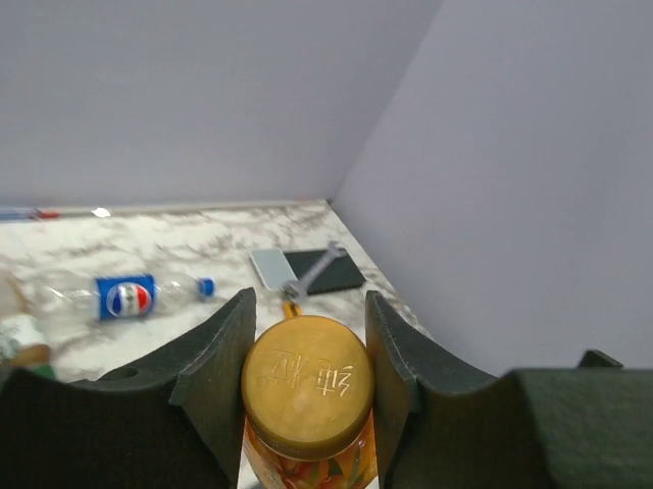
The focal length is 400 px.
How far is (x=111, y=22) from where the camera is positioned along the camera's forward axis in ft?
1.692

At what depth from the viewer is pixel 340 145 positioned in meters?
0.932

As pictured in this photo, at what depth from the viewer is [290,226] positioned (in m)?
0.903

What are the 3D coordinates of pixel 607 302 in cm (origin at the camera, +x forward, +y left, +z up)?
(63.0, -44.2, -8.4)

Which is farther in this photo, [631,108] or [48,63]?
[631,108]

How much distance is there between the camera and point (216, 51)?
61.7 cm

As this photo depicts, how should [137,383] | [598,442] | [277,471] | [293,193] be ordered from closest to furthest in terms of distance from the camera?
[598,442]
[137,383]
[277,471]
[293,193]

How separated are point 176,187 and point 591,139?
72.8 centimetres

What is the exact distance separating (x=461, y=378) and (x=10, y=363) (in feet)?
1.738

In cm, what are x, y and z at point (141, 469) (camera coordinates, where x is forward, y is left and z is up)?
(6.1, 2.9, -3.4)

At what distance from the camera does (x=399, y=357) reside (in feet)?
0.283

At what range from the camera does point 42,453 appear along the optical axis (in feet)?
0.136

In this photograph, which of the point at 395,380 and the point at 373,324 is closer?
the point at 395,380

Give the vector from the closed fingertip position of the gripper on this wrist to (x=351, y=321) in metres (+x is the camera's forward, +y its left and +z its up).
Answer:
(0.623, -0.048, -0.120)

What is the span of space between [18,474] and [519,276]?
789 mm

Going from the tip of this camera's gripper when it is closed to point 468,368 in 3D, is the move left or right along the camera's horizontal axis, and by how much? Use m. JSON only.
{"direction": "right", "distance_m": 0.034}

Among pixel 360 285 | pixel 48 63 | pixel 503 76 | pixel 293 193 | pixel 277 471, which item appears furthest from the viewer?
pixel 293 193

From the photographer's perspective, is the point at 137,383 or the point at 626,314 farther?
the point at 626,314

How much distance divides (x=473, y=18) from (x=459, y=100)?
0.145 meters

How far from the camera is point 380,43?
2.528 feet

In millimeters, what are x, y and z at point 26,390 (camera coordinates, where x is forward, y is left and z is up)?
(39, 30, -14)

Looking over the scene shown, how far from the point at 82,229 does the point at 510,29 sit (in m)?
0.807

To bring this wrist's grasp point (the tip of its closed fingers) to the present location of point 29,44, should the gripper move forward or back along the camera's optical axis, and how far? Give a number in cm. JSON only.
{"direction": "forward", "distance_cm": 33.9}

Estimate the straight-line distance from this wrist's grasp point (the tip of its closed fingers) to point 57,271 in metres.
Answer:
0.586

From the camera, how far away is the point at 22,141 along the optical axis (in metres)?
0.567

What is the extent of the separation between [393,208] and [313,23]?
1.403 feet

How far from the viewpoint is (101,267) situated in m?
0.619
